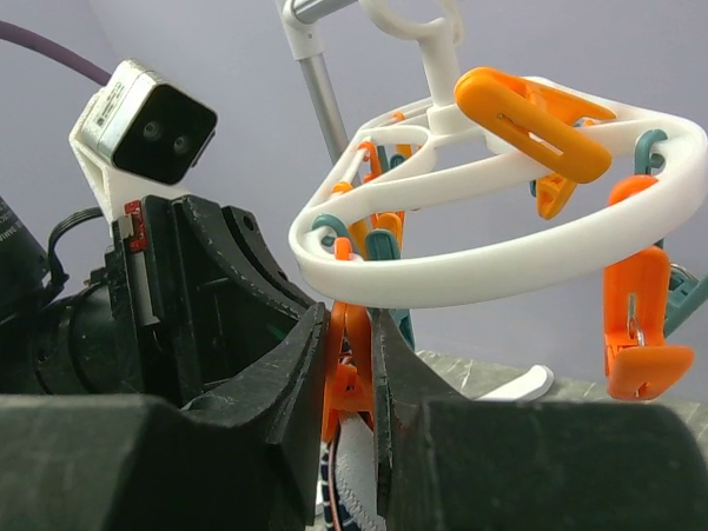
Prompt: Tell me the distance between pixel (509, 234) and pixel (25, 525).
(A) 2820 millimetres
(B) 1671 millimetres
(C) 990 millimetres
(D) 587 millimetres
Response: D

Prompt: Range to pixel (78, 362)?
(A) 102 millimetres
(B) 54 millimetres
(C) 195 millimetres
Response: C

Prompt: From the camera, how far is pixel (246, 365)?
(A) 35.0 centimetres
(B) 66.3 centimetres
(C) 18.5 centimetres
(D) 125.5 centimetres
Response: C

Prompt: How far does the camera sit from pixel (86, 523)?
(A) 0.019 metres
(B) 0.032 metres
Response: B

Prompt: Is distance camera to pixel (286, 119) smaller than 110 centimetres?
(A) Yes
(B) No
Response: A

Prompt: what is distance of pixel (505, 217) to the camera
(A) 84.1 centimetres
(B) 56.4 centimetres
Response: B

